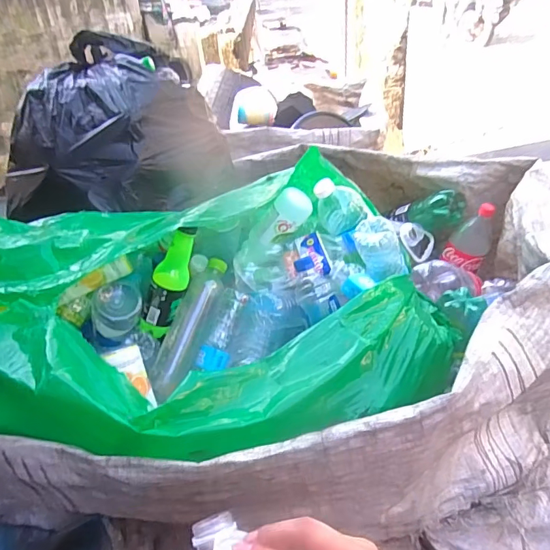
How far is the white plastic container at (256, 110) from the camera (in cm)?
181.2
